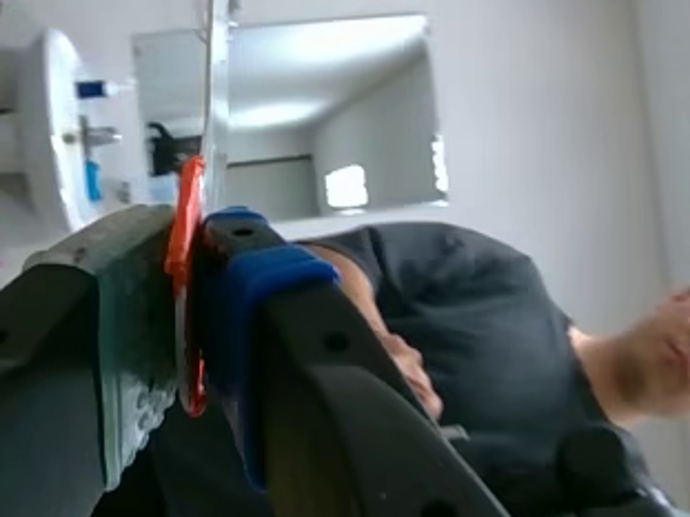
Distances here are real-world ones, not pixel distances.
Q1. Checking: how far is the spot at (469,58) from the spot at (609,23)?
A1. 0.49 meters

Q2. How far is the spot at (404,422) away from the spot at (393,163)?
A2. 3.03 meters

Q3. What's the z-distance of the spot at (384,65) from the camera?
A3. 3.02 meters

